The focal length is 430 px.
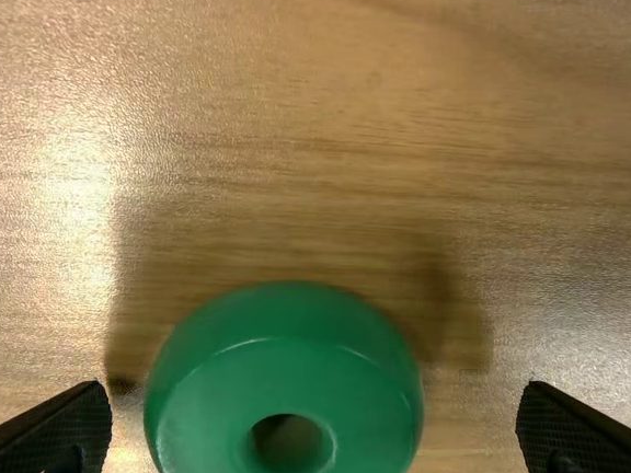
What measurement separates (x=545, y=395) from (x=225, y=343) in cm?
6.3

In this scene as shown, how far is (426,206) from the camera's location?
9.0 cm

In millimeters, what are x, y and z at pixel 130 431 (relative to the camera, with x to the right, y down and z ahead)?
(-47, 49, 105)

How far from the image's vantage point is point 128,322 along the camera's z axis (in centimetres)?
9.5

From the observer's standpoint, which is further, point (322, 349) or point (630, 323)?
point (630, 323)

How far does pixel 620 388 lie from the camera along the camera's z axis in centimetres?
10.9

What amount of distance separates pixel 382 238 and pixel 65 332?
0.244 ft

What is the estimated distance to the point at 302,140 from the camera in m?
0.084

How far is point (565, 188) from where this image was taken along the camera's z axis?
0.090 metres

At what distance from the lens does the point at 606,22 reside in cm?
8.0

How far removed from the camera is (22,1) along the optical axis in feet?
0.241

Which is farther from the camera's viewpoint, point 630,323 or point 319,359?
point 630,323

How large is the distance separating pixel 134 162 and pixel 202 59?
2.4cm

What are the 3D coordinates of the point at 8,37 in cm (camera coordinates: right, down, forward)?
(-5.4, -3.5, 7.5)

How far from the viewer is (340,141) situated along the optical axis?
8.4 centimetres

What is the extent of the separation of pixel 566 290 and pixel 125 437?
11.4 cm

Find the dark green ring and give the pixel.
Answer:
(284,383)
